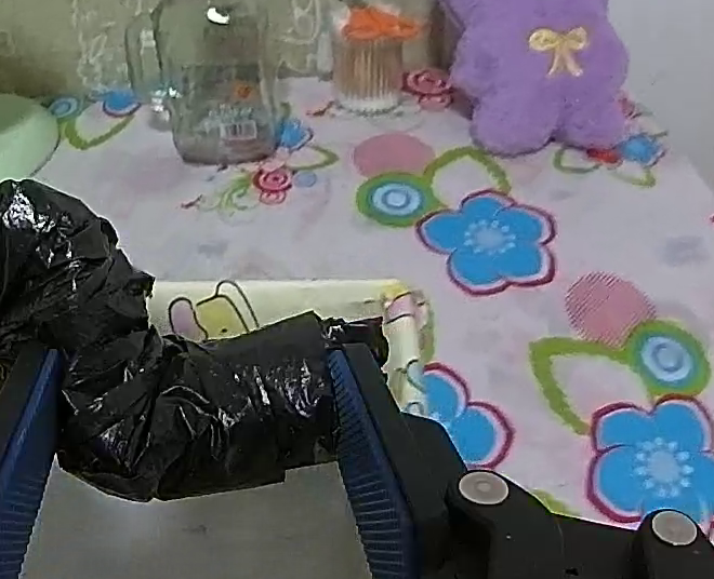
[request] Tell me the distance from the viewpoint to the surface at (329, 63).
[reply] 21.5 in
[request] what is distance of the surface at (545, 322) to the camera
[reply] 13.4 in
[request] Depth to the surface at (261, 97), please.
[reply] 16.7 in
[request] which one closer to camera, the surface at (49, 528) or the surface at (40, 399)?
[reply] the surface at (40, 399)
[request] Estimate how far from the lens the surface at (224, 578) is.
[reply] 9.2 in
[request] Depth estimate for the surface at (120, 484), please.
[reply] 4.2 in
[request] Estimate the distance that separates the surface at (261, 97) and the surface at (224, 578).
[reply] 12.0 in
